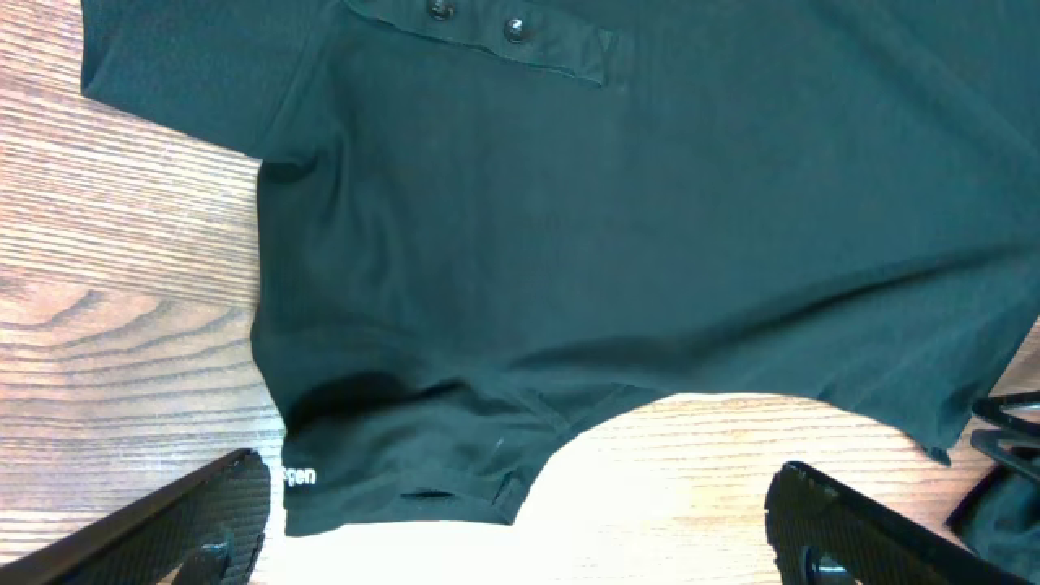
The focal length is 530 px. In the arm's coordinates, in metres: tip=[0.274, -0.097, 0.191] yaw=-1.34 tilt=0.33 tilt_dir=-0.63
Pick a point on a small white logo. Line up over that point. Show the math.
Small white logo: pixel (298, 476)
Spot straight below the gripper: (426, 270)
Gap right in the image ~ -0.073 m
Gap up in the image ~ -0.107 m
Image right, in the arm's axes = (cos(yaw), sin(yaw)) = (cos(-1.34), sin(-1.34)) = (0.229, -0.973)
Image up, in the arm's axes = (-sin(yaw), cos(yaw)) = (0.973, 0.229)
Move = gap right * image right + gap up * image up = -0.073 * (0.229, -0.973) + (-0.107) * (0.973, 0.229) = (-0.121, 0.047) m
New position = tip + move = (0.274, -0.097) + (-0.121, 0.047) = (0.153, -0.050) m
Distance to move = sqrt((-0.121)**2 + 0.047**2) = 0.130 m
Lined up before the move (within 0.02 m)? 0.130 >= 0.02, so no
